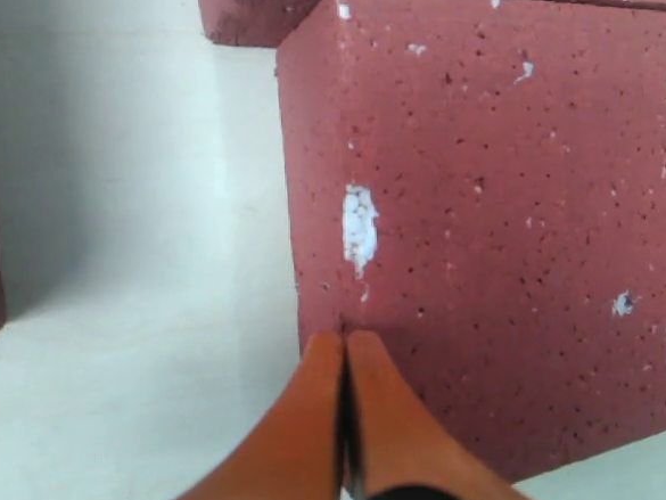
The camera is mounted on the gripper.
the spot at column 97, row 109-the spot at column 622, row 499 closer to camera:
the spot at column 97, row 109
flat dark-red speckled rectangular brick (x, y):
column 488, row 207
